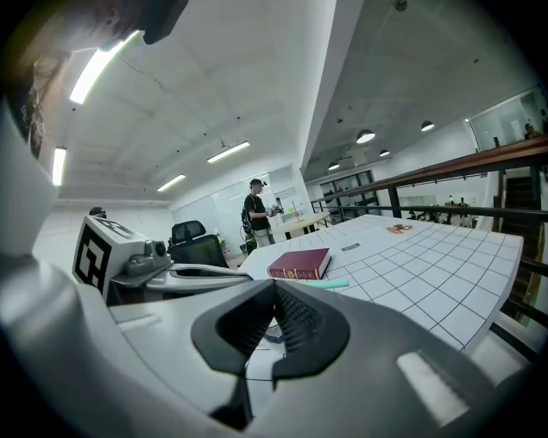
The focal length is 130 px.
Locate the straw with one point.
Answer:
(331, 283)

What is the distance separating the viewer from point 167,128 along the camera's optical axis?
223.1cm

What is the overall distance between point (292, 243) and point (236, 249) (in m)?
3.993

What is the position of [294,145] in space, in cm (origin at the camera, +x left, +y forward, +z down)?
(-63.0, 363.9, -225.8)

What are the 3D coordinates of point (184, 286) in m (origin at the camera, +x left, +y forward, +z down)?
(0.078, 0.093, 0.059)

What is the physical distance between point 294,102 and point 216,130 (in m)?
2.301

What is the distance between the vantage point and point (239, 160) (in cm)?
410.9

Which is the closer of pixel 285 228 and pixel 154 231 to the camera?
pixel 285 228

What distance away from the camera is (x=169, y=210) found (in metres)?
4.668

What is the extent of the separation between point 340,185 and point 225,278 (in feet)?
21.885

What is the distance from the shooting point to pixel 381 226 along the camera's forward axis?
589 mm

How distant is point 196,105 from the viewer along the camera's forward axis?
6.543 feet

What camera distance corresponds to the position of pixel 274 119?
10.267 feet

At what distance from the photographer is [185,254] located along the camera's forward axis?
1032 mm

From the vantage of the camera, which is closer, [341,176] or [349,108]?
[349,108]

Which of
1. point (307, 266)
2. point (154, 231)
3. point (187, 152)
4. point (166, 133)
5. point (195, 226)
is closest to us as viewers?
point (307, 266)

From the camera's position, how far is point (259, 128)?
339.0cm

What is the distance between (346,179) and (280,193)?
3.659 metres
